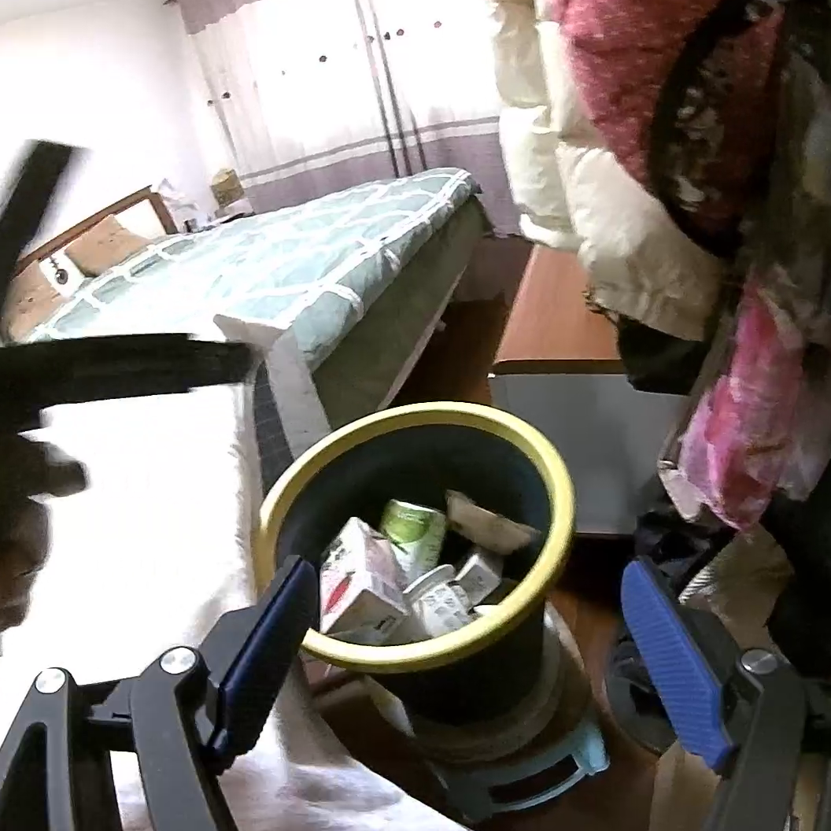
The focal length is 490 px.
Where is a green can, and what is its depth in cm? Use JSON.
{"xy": [414, 528], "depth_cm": 42.0}
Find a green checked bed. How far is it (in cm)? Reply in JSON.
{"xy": [284, 264], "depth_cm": 137.6}
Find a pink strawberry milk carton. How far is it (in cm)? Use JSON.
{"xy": [355, 579], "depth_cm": 31.5}
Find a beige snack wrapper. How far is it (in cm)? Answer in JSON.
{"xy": [489, 528], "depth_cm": 43.3}
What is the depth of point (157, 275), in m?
1.908
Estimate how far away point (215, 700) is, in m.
0.066
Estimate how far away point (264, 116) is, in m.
2.620
